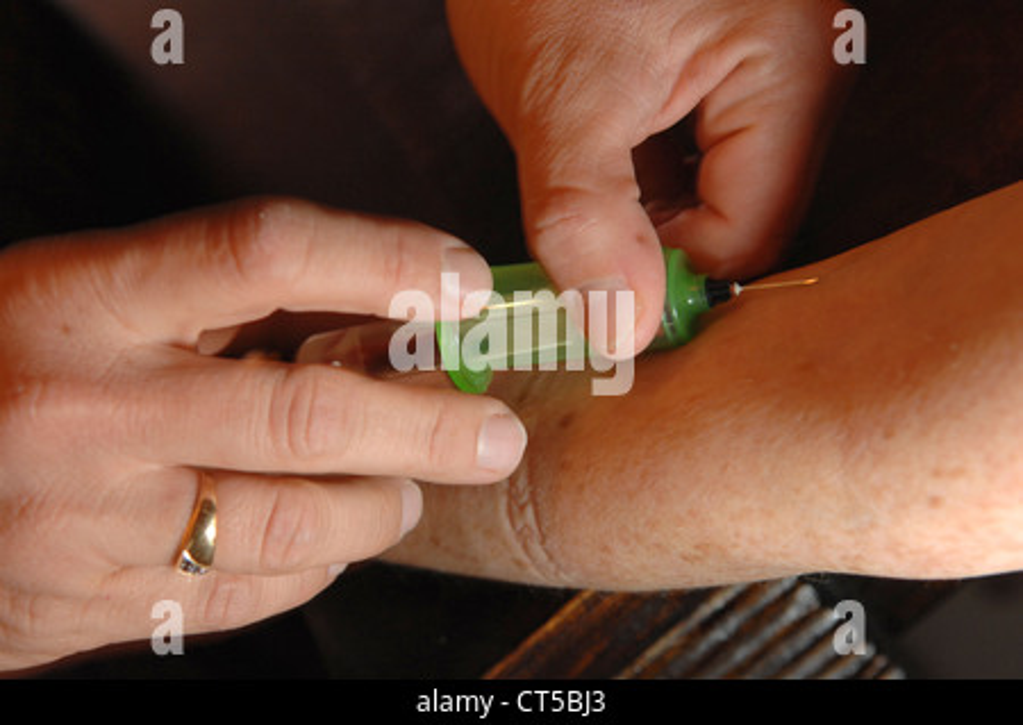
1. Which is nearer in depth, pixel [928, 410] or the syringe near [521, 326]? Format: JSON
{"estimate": "pixel [928, 410]"}
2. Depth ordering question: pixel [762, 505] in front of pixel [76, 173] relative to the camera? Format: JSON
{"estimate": true}
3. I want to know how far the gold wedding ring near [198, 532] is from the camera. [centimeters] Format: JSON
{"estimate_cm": 28.6}
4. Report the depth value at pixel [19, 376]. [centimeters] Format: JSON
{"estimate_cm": 27.7}
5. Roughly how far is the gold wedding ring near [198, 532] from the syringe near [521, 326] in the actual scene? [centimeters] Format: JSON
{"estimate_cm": 8.0}
